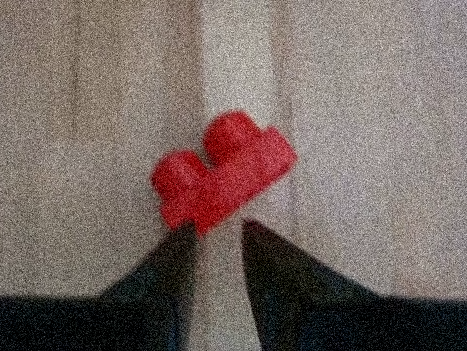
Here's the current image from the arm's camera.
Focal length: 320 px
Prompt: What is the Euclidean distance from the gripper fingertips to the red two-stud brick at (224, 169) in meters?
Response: Approx. 0.037 m.

